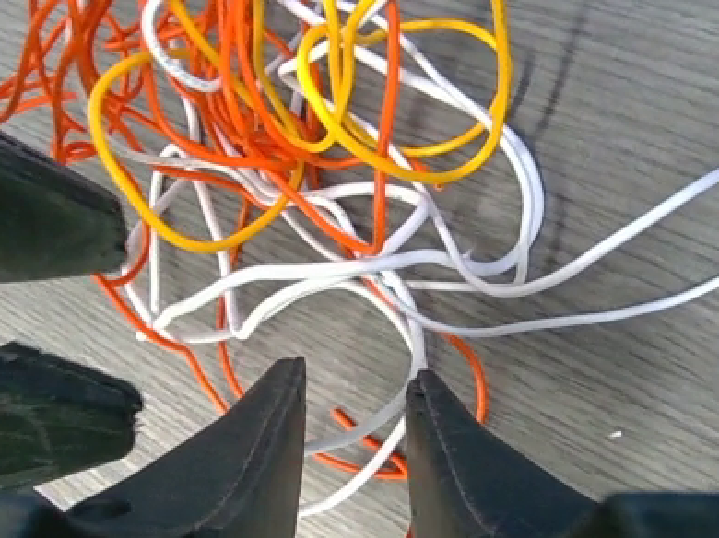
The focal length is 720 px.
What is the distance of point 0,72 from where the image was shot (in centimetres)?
22.6

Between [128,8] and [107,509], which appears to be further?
[128,8]

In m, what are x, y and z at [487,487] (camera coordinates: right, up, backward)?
(0.015, -0.026, -0.084)

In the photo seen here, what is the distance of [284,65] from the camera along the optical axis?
0.17 m

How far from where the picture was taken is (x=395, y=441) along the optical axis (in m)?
0.17

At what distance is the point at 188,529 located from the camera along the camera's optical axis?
0.215ft

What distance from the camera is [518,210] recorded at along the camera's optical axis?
0.507 ft

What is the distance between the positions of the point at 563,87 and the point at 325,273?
0.209 feet

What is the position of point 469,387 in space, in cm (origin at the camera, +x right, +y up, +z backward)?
(2.5, -2.7, -16.2)

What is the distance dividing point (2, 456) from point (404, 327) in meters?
0.09

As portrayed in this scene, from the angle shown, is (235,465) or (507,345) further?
(507,345)

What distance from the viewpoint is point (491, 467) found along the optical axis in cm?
9.1

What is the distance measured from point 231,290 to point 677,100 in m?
0.11

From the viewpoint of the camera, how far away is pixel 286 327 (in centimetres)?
18.3

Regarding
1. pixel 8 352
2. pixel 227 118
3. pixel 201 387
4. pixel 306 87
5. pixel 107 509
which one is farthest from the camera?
pixel 201 387

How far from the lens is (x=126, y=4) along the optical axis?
19.8cm

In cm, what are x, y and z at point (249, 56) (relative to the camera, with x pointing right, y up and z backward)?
(-2.3, 4.5, -15.4)

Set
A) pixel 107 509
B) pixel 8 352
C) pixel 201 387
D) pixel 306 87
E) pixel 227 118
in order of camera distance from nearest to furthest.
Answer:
pixel 107 509 < pixel 8 352 < pixel 306 87 < pixel 227 118 < pixel 201 387

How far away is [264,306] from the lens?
18.1 centimetres

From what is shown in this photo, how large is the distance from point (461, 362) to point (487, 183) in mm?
40

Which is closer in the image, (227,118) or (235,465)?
(235,465)

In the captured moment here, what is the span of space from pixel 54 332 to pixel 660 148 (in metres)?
0.18

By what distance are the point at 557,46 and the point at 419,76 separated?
3.1 cm
